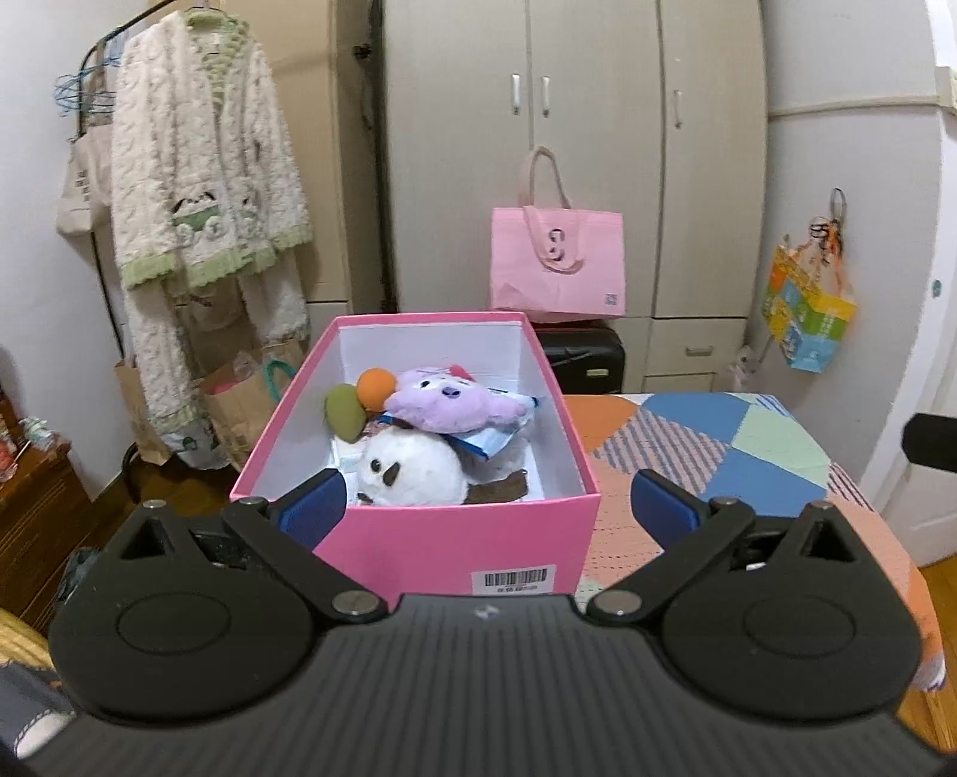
Query: Length of the green ball @ 344,408 (longest side)?
Result: About 5.5 cm
Query: Which is closest to the camera between the white plush @ 407,468 and the pink box?
Result: The pink box
